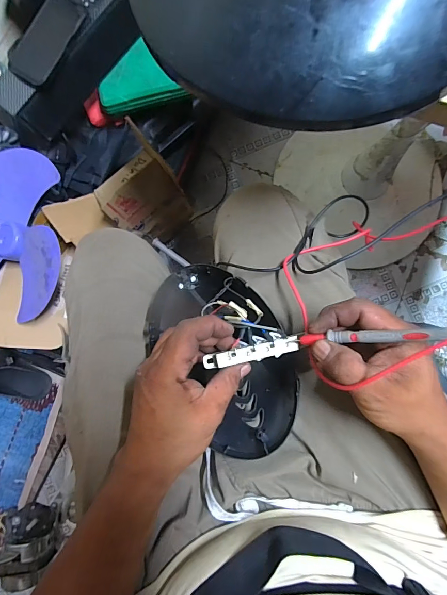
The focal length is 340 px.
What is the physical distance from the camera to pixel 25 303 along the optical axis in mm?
681

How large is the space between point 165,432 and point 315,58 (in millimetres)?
300

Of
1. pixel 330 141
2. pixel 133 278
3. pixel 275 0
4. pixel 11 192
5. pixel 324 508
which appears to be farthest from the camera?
pixel 330 141

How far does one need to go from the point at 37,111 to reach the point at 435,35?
690mm

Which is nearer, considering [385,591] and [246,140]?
[385,591]

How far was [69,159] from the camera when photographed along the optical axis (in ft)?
2.67

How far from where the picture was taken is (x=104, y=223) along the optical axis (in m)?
0.78

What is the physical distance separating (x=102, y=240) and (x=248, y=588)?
390mm

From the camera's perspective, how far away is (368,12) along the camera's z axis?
0.23 m

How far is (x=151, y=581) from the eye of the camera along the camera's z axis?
0.33 meters

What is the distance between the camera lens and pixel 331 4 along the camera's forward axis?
0.23 meters

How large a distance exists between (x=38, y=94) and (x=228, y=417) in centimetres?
67.1

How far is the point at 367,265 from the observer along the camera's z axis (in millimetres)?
981

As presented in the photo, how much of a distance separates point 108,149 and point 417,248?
877 mm

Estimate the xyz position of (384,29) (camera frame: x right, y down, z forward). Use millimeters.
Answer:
(109, -182, 232)

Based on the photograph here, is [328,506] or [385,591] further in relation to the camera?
[328,506]

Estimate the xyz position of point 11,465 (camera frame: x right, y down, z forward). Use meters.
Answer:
(-0.589, 0.468, 0.947)

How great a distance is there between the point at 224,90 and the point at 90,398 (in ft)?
1.08

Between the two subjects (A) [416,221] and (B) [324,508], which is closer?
(B) [324,508]

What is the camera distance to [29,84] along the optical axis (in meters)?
0.61

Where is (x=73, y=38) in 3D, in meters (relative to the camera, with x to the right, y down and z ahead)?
(-0.270, -0.467, 0.615)

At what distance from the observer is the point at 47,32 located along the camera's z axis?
0.62 meters

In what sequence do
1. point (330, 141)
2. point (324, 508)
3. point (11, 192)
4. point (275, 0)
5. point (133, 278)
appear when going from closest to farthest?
point (275, 0)
point (324, 508)
point (133, 278)
point (11, 192)
point (330, 141)
